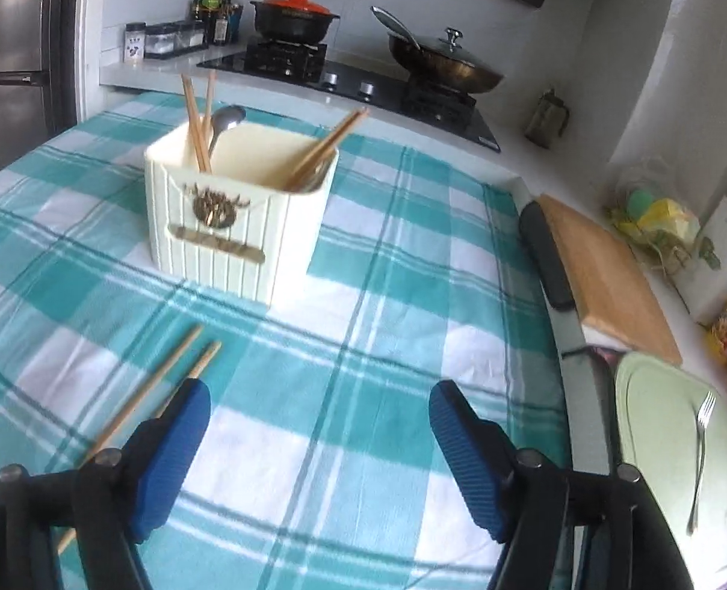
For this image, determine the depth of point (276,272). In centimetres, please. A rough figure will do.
31
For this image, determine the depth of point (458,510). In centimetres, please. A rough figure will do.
25
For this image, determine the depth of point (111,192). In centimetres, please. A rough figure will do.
39
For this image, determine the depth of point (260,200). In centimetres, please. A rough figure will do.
27
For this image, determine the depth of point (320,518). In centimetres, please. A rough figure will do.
22
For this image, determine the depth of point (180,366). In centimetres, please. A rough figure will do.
27
